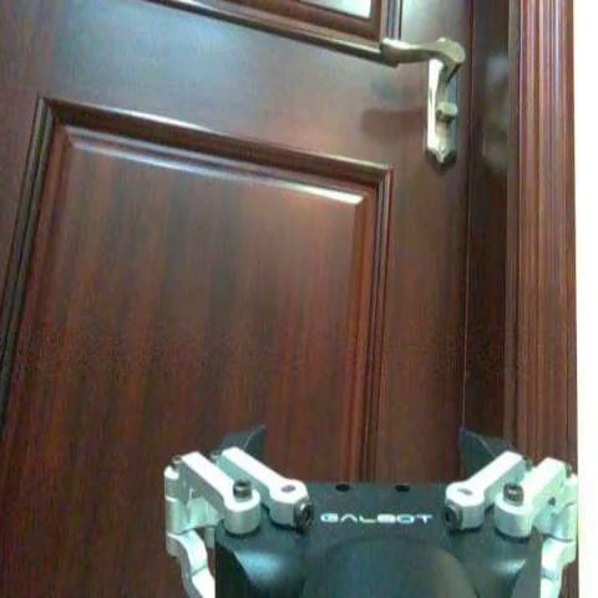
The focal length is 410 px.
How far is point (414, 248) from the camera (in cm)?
55.5
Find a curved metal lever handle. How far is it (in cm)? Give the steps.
Pixel: (444, 50)
Opposite edges: (381, 40), (461, 63)
Size in pixels = sqrt((461 - 381)^2 + (63 - 40)^2) = 83 px
Physical size: about 11.2 cm
Depth = focal length * physical size / size in pixels = 410 * 11.2 / 83 = 55.3 cm
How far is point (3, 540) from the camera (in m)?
0.421
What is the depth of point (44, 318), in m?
0.454
